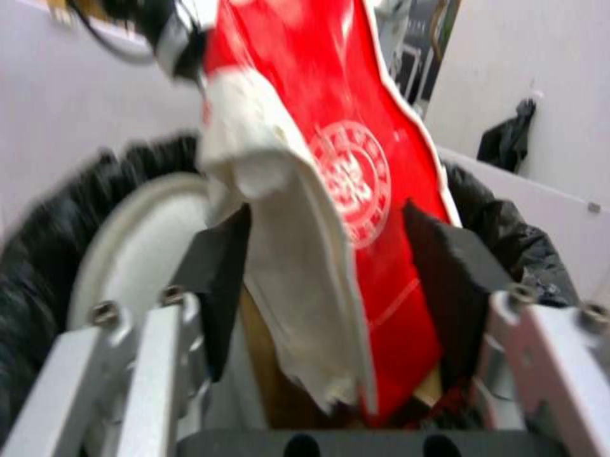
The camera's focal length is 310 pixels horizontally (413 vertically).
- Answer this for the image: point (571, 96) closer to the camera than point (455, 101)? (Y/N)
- Y
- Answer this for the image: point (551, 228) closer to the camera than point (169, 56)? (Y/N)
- N
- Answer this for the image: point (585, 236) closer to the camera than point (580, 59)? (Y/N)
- Y
